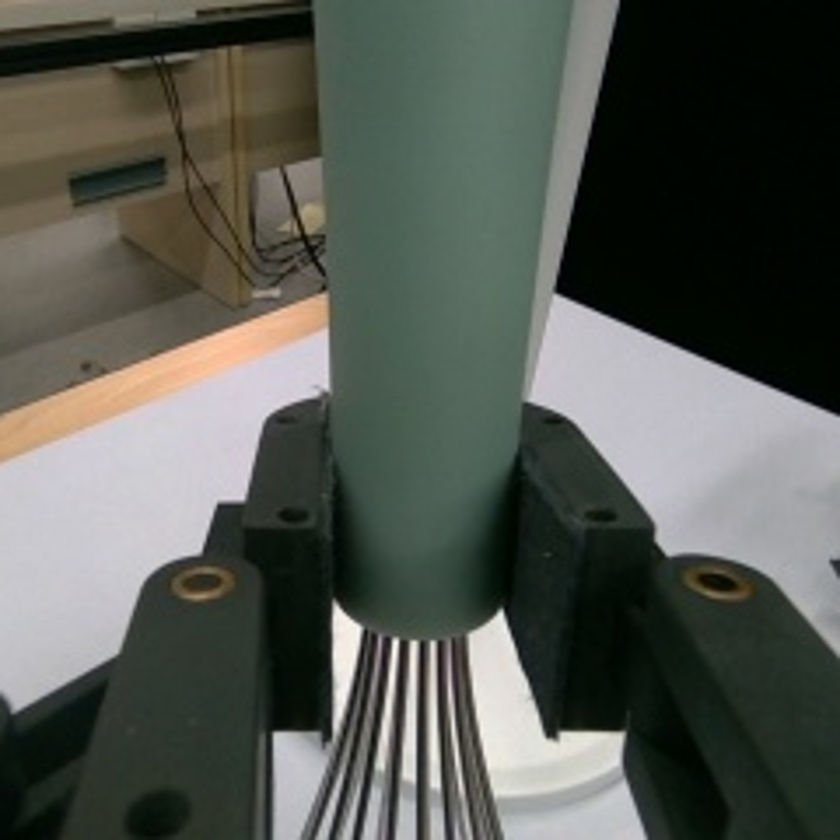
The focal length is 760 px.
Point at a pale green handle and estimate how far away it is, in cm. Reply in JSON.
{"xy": [439, 68], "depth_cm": 6.8}
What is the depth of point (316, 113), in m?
1.732
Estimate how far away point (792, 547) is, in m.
0.418
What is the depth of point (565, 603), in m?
0.078
